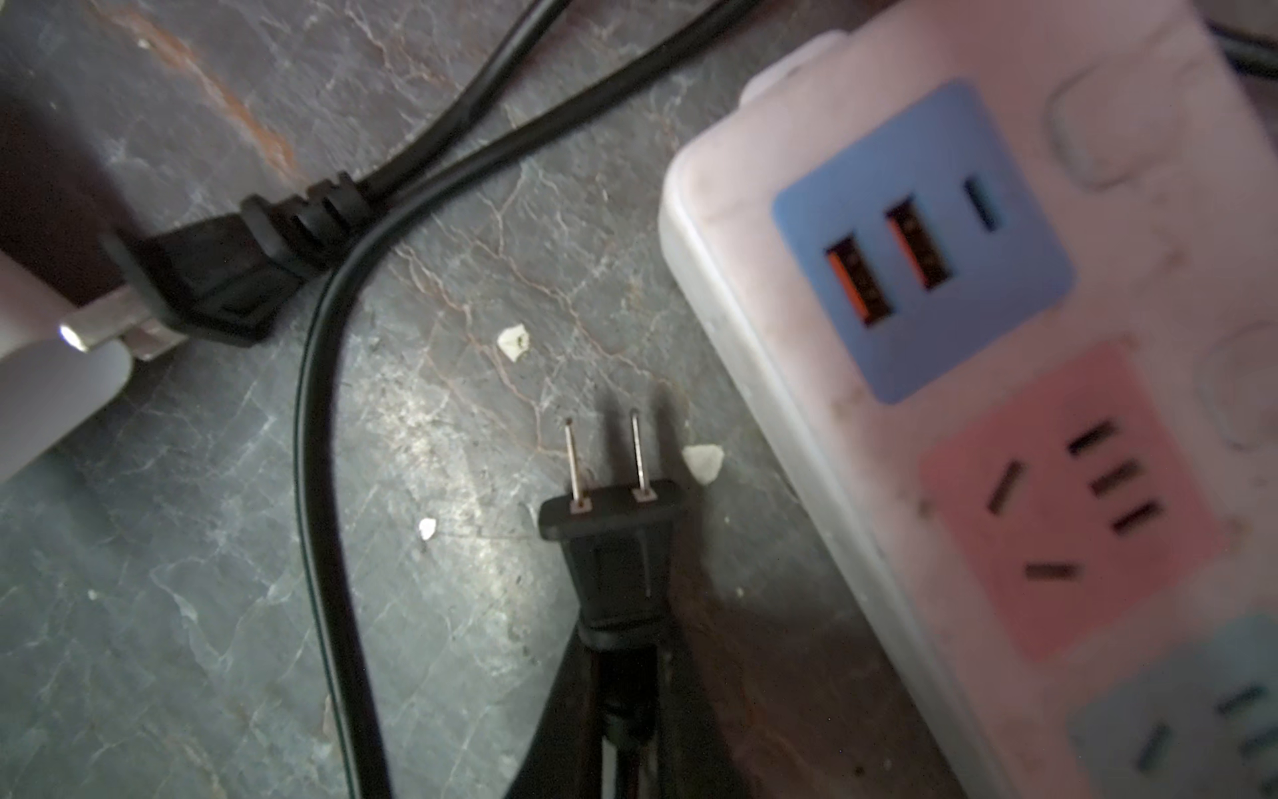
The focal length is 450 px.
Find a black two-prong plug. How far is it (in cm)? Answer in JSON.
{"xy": [610, 525], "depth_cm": 8.0}
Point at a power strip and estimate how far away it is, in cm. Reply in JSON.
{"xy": [969, 231], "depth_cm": 6.5}
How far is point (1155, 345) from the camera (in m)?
0.064
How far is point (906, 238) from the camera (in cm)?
6.6
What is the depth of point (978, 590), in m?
0.066
